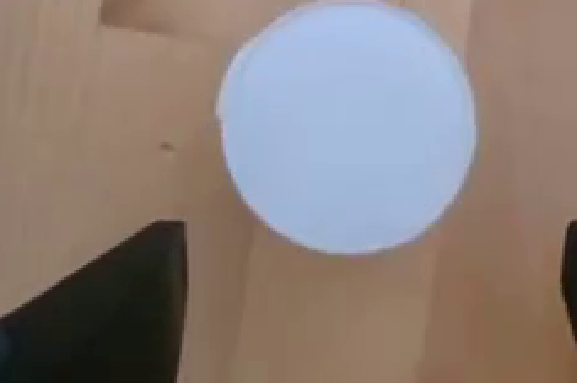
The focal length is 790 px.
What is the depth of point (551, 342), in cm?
18.7
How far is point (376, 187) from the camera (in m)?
0.125
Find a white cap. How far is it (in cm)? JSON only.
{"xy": [347, 106], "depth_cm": 12.7}
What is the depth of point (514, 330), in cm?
18.7
